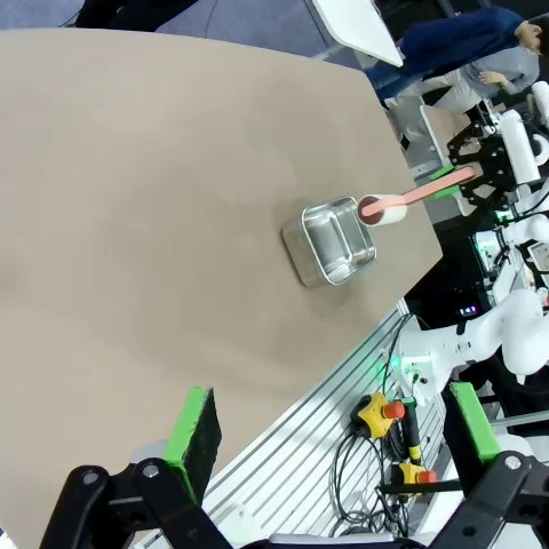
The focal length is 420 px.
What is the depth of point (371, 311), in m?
0.79
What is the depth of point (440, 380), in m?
1.10
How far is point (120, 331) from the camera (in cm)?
39.4
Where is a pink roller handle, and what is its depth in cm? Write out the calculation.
Position in the image: (462, 174)
Edges: (362, 215), (475, 170)
Span in pixels = sqrt((475 - 362)^2 + (215 - 170)^2) = 122 px
Real span ≈ 17.3 cm
Depth = focal length * real span / span in pixels = 420 * 17.3 / 122 = 59.6 cm
